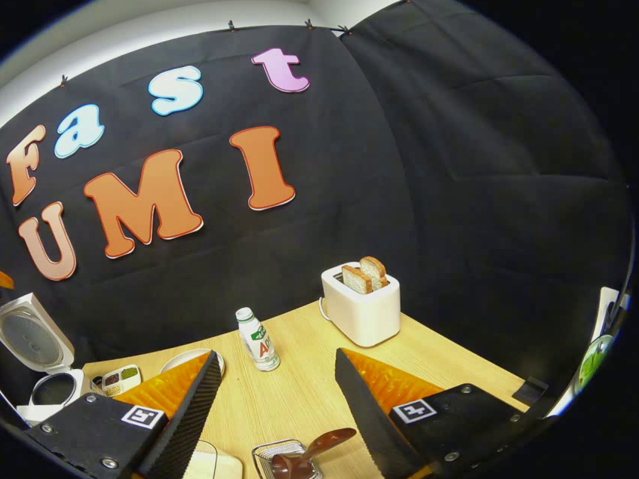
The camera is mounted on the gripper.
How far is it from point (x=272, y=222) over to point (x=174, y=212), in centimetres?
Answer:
Approximately 32.3 cm.
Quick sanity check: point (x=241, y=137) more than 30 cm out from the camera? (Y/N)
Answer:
Y.
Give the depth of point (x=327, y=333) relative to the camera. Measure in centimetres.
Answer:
It's roughly 59.2 cm from the lens.
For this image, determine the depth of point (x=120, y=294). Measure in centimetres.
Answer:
Estimated at 59.2 cm.
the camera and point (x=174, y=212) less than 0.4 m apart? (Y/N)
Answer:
N.
